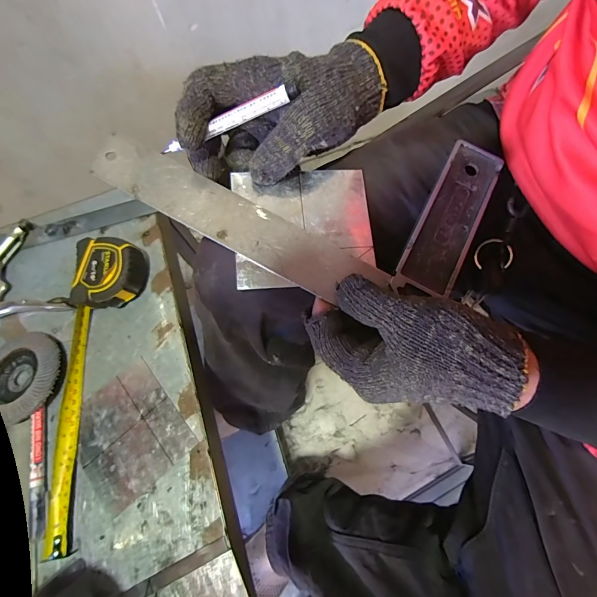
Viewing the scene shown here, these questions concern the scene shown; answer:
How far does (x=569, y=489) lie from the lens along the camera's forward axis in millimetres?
257

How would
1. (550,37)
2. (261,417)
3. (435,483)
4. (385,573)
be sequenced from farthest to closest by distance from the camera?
(435,483) → (261,417) → (385,573) → (550,37)

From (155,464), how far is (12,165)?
2.739ft

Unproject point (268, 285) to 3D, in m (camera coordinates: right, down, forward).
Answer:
(-0.023, -0.010, 0.265)

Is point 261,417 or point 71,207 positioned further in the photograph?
point 261,417

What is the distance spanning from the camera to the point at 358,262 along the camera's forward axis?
0.903 feet

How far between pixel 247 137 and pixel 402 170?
0.14 metres

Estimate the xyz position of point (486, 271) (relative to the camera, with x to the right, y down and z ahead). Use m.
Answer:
(0.178, -0.025, 0.329)

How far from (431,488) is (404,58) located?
0.81 m

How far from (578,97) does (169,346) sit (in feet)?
1.31

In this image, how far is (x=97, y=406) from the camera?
1.143 feet

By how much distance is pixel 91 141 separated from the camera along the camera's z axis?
801 mm

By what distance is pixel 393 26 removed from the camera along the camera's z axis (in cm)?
27.3

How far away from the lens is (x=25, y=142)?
754mm

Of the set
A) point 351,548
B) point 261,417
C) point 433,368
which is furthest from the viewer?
point 261,417

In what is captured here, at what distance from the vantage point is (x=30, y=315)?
0.39 m

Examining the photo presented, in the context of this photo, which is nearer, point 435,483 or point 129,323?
point 129,323

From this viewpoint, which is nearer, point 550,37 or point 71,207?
point 550,37

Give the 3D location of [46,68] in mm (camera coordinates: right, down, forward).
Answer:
(-463, -423, 638)

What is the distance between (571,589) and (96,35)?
3.081 feet

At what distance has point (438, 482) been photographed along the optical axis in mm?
764

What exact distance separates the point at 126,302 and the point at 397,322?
11.67 inches

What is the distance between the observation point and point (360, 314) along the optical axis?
0.24 m
